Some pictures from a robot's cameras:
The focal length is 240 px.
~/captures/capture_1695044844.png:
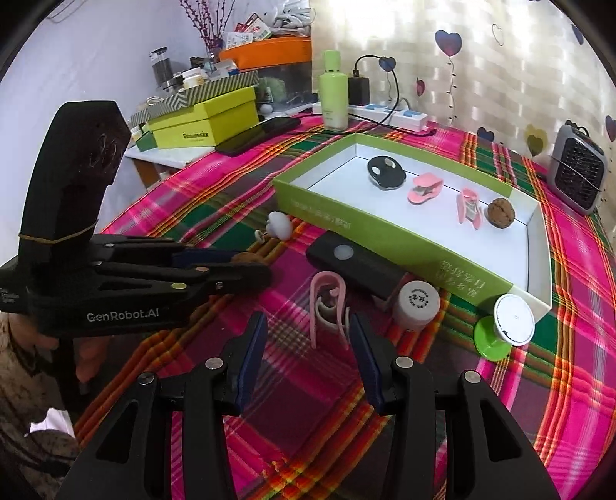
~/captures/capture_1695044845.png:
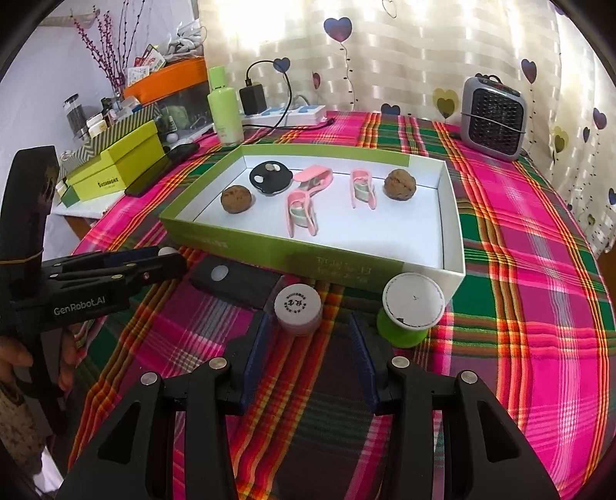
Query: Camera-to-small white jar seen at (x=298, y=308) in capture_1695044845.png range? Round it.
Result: 5 in
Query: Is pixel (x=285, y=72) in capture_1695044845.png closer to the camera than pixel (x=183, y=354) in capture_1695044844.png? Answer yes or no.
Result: No
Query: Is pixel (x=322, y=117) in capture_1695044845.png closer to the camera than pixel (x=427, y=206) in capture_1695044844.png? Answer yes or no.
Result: No
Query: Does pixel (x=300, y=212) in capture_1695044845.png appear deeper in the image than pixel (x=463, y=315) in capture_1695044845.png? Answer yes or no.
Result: Yes
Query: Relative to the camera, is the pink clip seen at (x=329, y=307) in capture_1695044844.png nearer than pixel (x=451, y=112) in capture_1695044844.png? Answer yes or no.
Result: Yes
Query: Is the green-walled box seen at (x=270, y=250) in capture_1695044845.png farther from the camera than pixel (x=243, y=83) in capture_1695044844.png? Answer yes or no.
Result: No
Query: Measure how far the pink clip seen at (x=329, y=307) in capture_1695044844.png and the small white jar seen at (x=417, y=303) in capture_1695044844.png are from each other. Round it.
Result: 2 in
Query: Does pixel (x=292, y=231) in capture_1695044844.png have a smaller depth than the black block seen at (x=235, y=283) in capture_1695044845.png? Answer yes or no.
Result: No
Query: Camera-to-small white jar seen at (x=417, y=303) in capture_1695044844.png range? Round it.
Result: 5 in
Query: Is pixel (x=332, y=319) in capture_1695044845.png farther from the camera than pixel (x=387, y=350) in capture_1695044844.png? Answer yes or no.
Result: Yes
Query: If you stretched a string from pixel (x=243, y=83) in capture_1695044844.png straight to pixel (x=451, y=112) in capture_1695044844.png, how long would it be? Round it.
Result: 19 in
